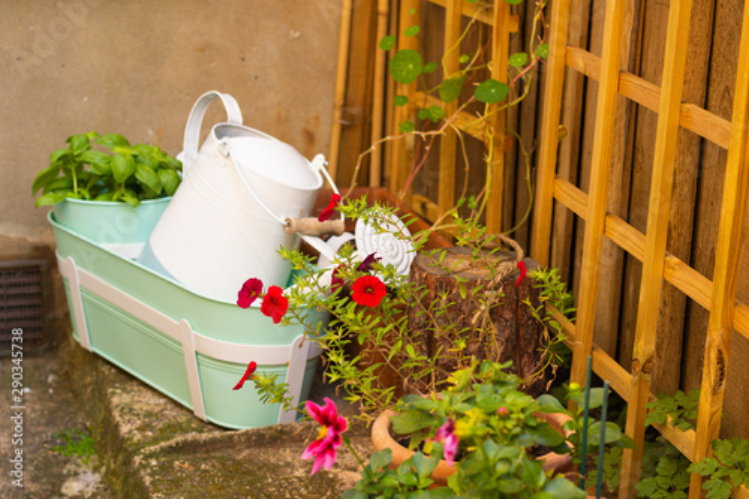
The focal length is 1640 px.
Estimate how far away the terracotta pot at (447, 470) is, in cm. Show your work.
Endpoints: (375, 450), (570, 455)
True size ≈ 38.5 cm
Size in pixels = sqrt((570 - 375)^2 + (455 - 450)^2) = 195 px
Depth = focal length * true size / size in pixels = 1640 * 38.5 / 195 = 323.8 cm
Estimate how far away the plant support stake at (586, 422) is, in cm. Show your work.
Endpoints: (590, 355), (581, 488)
True size ≈ 23.0 cm
Size in pixels = sqrt((590 - 581)^2 + (488 - 355)^2) = 133 px
Depth = focal length * true size / size in pixels = 1640 * 23.0 / 133 = 283.6 cm
